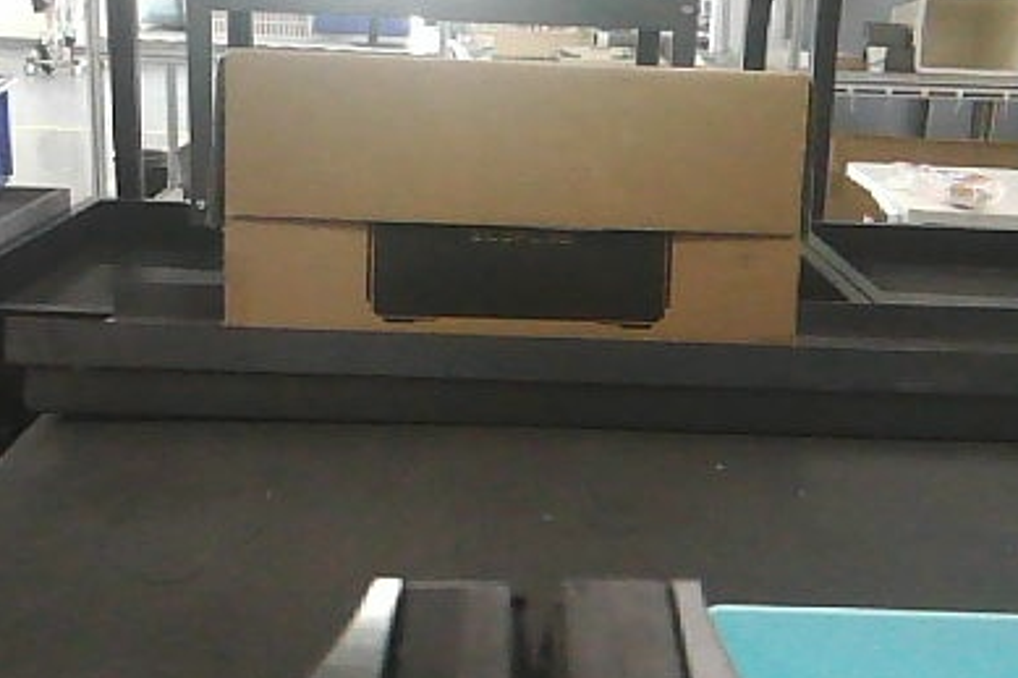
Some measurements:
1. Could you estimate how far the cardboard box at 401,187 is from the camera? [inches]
39.1 in
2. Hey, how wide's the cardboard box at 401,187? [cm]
20.8 cm
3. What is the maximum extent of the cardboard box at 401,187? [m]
0.446 m
